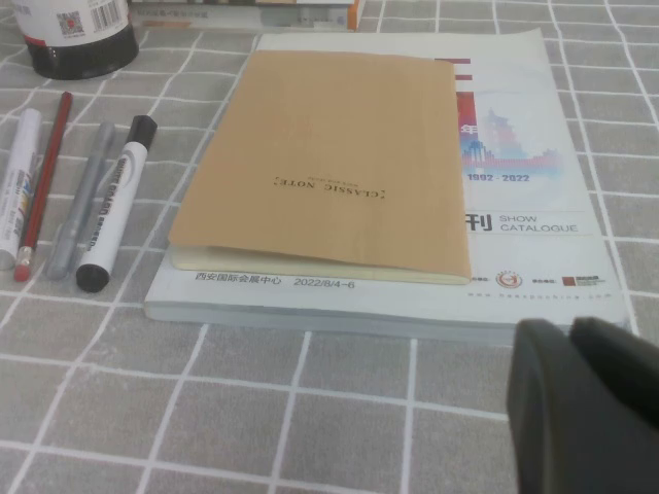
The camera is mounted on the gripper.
(1) A horizontal scan of the image sees the brown notebook before the black cap at x=142, y=129. At which edge, left or right, does the scan finish?
Solution: left
(2) Would the black cap at x=142, y=129 be right of centre in a horizontally flipped copy of this image?
Solution: yes
